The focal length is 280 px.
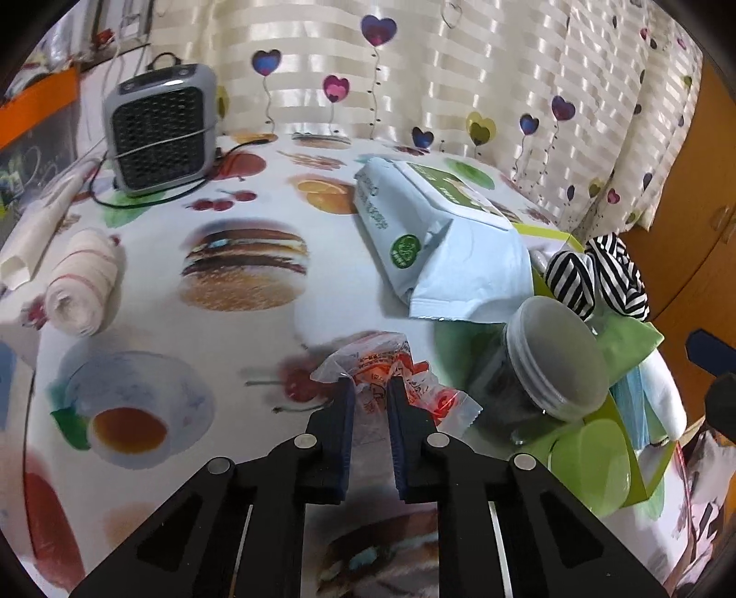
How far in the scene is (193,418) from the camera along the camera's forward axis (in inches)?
4.48

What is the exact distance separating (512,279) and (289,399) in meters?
0.150

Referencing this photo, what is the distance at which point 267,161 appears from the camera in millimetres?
293

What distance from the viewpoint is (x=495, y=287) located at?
161 mm

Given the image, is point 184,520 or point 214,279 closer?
point 184,520

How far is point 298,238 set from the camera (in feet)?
0.692

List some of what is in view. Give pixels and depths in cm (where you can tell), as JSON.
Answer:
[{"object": "crinkly clear snack bag", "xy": [396, 377]}, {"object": "heart-patterned striped curtain", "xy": [460, 69]}, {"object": "rolled towel", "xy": [83, 285]}, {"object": "food-print oilcloth table", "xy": [152, 239], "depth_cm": 17.8}, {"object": "grey-lidded jar", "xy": [548, 368], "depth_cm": 10.5}]

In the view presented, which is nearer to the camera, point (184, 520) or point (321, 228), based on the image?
point (184, 520)

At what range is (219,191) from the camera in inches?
9.24

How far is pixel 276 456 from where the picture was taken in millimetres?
70

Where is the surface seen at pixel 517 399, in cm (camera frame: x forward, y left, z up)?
(11.4, -6.9, -4.0)

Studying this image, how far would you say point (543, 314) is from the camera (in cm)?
12.6

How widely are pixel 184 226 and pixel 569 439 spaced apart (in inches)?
11.47

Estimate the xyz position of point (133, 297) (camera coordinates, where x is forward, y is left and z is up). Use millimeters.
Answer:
(143, 158, 10)

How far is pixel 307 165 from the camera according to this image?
30.1 centimetres

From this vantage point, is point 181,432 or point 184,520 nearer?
point 184,520

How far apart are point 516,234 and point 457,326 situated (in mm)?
77

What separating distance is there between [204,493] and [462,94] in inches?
24.27
